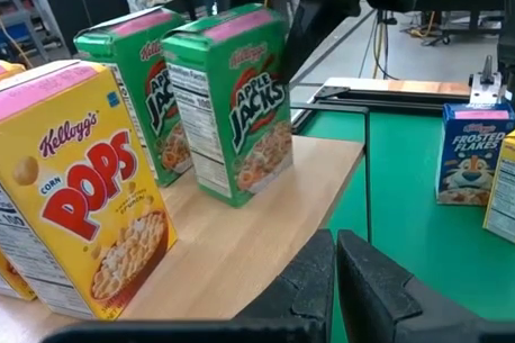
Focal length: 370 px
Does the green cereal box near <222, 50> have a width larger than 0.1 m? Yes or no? No.
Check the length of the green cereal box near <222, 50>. Around 0.125 m.
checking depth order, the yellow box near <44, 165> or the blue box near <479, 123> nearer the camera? The yellow box.
